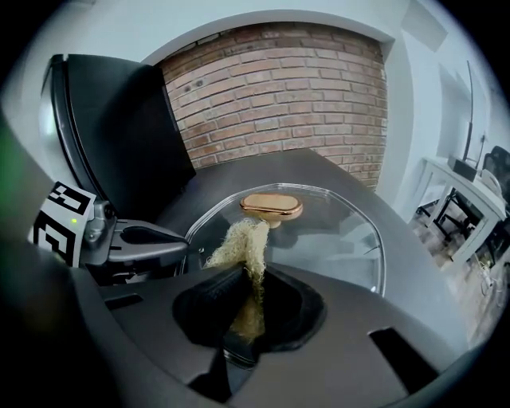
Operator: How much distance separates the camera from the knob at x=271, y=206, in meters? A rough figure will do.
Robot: about 0.13 m
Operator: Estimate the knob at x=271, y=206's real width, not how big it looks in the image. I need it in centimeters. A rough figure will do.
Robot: about 4 cm
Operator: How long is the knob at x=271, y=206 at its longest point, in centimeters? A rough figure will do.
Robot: about 7 cm
